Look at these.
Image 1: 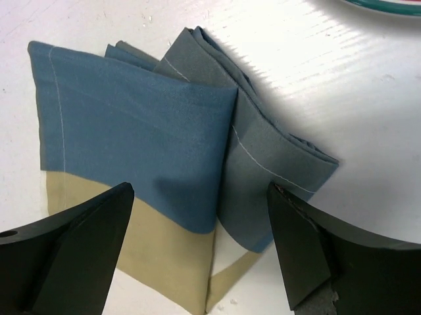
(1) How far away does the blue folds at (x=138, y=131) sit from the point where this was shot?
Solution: 16.1 centimeters
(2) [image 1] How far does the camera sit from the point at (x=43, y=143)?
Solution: 19.7 centimeters
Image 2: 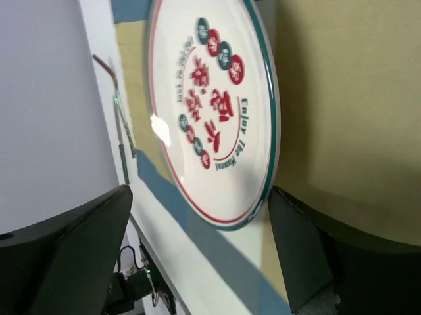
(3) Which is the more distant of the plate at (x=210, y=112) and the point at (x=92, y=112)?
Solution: the point at (x=92, y=112)
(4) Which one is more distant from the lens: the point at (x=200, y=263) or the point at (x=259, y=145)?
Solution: the point at (x=200, y=263)
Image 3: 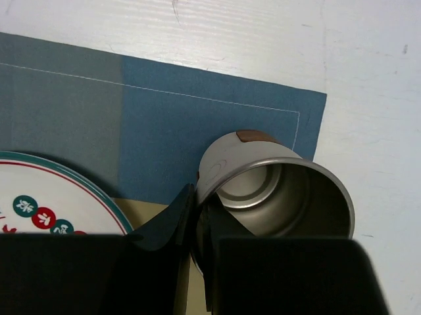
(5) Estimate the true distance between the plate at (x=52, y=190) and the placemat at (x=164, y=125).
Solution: 10.0 centimeters
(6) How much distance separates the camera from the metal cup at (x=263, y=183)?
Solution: 18.8 centimeters
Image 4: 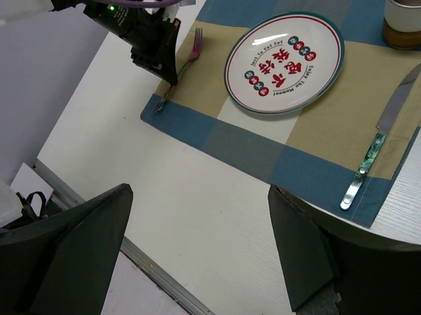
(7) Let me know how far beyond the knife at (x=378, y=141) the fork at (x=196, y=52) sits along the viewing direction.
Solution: 20.4 centimeters
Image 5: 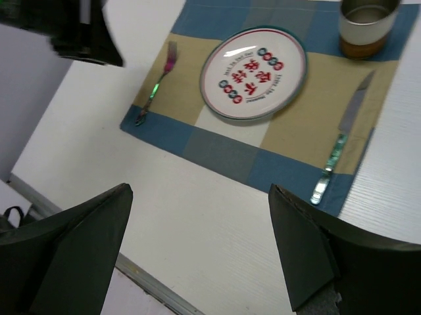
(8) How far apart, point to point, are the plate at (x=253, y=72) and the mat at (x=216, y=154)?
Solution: 17.2 centimeters
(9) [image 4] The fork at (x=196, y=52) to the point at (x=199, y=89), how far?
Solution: 9.3 centimeters
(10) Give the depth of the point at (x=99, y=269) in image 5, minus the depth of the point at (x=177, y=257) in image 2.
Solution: -33.2 centimeters
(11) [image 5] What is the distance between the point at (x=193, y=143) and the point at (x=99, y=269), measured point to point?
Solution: 39.4 centimeters
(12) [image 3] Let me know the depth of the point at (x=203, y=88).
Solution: 20.2 centimeters
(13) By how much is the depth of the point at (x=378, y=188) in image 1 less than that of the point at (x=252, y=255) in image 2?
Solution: 7.2 centimeters
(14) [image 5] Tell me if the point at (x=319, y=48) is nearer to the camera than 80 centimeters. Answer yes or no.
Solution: yes
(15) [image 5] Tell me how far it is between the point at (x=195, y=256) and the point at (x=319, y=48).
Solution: 42.1 centimeters
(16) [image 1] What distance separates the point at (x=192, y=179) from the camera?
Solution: 15.7 centimeters
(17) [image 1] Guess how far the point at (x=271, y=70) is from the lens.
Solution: 15.5 centimeters
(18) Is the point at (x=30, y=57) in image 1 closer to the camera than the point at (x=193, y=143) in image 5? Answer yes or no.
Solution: yes
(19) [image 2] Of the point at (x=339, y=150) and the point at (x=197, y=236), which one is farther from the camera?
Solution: the point at (x=197, y=236)
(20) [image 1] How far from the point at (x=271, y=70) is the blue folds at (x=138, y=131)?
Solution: 9.0 centimeters
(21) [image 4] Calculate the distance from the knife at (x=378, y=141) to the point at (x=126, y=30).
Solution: 40.4 centimeters
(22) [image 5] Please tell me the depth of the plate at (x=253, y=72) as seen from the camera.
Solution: 48.7 centimeters
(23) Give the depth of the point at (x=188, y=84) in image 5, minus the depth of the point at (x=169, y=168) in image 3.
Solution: 33.3 centimeters
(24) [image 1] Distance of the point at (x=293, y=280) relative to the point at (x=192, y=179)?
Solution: 7.8 centimeters
